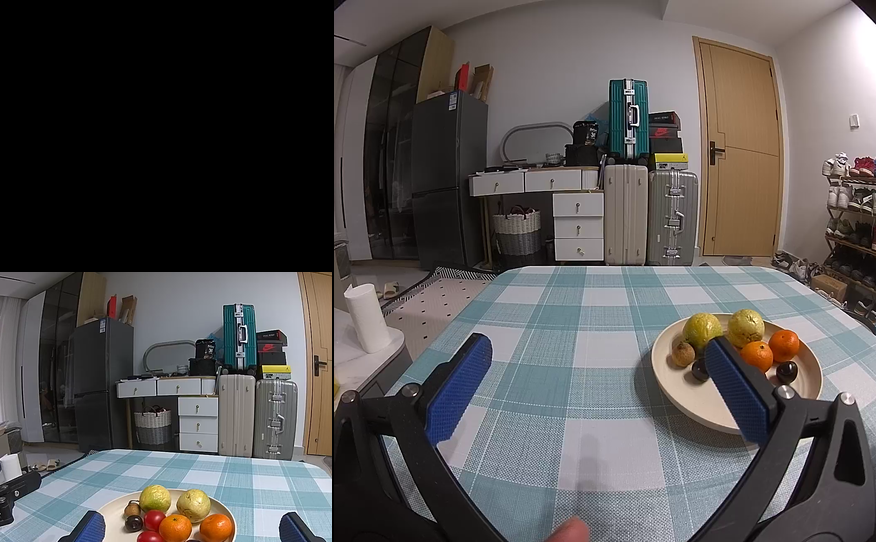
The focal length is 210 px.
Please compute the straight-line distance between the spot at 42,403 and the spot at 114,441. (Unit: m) 1.39 m
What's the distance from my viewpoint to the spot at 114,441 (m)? 2.13 m
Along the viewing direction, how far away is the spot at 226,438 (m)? 1.71 m
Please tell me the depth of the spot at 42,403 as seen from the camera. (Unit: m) 2.65 m
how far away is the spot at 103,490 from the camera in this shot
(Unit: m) 0.40 m
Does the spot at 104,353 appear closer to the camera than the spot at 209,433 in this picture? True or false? false
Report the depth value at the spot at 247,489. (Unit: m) 0.37 m
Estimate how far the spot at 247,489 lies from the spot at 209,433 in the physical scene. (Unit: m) 1.42 m
